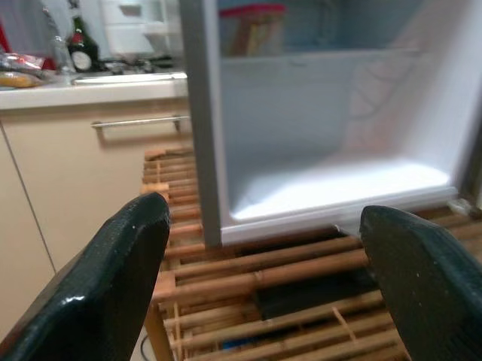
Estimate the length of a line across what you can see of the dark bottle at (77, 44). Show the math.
True span ≈ 8.5 cm
Endpoints: (67, 48), (92, 39)
Apparent span = √((92 − 67)² + (48 − 39)²) = 27 px
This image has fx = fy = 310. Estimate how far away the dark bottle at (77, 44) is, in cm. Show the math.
Depth = focal length × true span ÷ apparent span = 310 × 8.5 ÷ 27 = 97.6 cm
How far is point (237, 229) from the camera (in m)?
0.400
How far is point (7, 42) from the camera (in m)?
0.870
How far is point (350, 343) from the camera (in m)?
0.486
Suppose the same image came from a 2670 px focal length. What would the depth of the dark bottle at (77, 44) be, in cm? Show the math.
Depth = focal length × true span ÷ apparent span = 2670 × 8.5 ÷ 27 = 840.6 cm
